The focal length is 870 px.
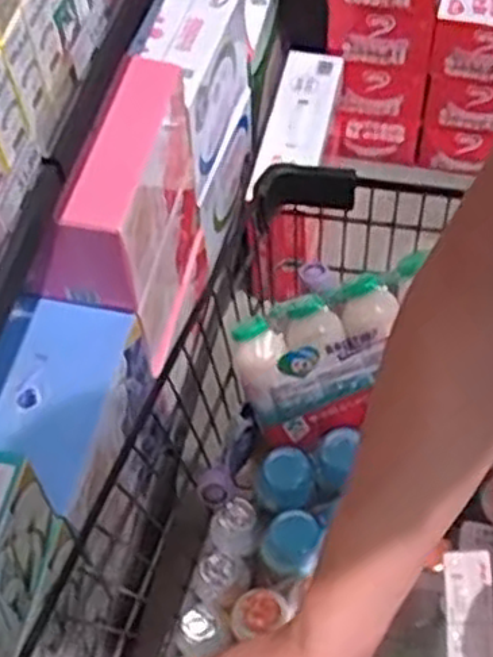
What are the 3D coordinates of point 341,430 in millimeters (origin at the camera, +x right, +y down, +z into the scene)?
(87, 95, 792)

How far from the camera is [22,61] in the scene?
786 millimetres

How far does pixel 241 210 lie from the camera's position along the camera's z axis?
1553 mm

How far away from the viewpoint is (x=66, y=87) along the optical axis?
877 mm

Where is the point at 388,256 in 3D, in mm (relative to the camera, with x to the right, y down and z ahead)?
(138, -67, 855)

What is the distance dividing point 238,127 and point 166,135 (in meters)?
0.419

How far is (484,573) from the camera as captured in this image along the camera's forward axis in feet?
1.918

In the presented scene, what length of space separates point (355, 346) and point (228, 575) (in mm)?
229

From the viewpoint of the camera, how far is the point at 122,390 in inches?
40.88

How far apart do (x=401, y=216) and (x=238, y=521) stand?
0.318 m

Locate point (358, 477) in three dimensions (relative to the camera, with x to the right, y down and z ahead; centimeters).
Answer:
(5.6, 7.5, 42.6)

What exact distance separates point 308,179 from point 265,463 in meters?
0.260

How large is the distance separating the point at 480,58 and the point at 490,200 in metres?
1.279

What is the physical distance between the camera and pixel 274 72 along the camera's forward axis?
5.396 feet

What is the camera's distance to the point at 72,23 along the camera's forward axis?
890 millimetres

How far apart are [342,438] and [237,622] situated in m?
0.190

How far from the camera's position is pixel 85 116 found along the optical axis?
925mm

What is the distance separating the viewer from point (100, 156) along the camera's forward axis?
102.7 cm
